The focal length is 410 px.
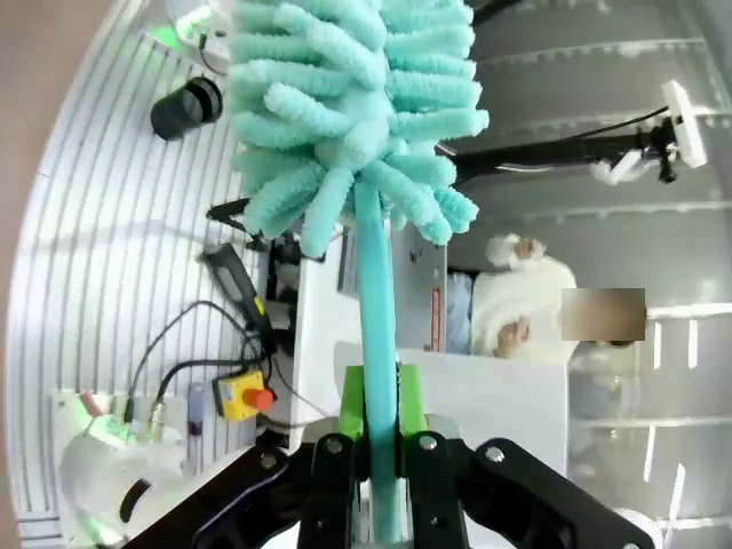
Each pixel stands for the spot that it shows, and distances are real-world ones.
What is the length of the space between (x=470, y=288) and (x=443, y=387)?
3.862 ft

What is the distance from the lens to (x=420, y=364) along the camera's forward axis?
0.569m

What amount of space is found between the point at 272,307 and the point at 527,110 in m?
2.401

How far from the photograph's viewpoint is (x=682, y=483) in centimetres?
174.6

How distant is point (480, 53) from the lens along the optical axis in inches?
107.42

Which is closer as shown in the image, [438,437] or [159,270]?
[438,437]

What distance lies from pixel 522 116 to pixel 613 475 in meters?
2.369

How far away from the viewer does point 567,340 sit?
1.297 m

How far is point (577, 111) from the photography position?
2.291 metres

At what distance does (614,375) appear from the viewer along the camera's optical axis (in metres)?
2.126

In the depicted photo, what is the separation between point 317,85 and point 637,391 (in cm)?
261.5

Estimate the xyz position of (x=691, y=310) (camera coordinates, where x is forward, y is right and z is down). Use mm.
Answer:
(1931, 1925, 178)

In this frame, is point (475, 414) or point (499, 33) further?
point (499, 33)

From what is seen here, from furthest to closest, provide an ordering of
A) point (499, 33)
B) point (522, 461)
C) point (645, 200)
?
1. point (499, 33)
2. point (645, 200)
3. point (522, 461)

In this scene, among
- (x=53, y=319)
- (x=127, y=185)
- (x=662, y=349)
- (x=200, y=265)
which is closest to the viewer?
(x=53, y=319)

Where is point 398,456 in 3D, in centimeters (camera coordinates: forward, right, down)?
(11.6, 0.9, 5.3)

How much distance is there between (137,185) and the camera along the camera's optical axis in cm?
58.0

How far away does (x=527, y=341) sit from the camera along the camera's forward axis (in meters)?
1.512

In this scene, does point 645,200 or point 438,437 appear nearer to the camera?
point 438,437

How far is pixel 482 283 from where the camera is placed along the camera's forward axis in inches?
66.64

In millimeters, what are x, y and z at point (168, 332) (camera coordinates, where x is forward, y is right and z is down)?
(627, -327, 85)

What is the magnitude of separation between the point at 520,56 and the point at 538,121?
22.80 inches

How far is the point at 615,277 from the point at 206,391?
2.370 meters
